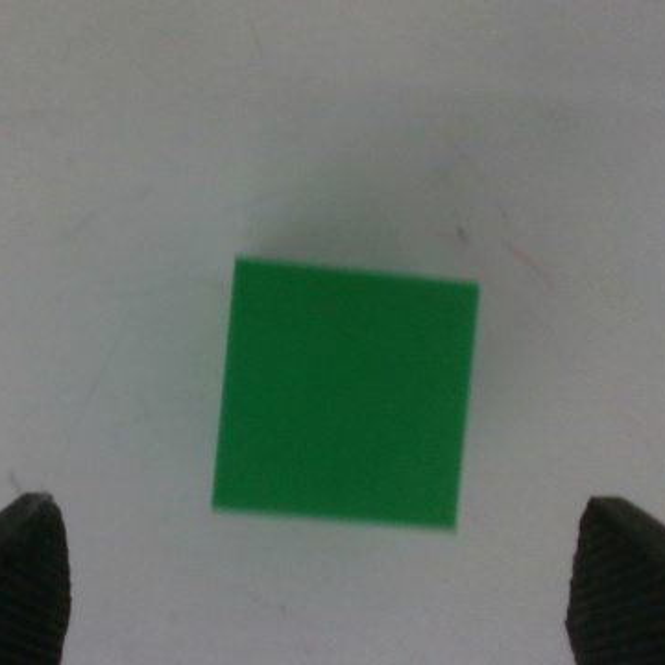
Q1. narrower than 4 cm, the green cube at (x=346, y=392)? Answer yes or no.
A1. no

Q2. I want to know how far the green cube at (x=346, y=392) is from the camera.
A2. I'd say 167 mm.

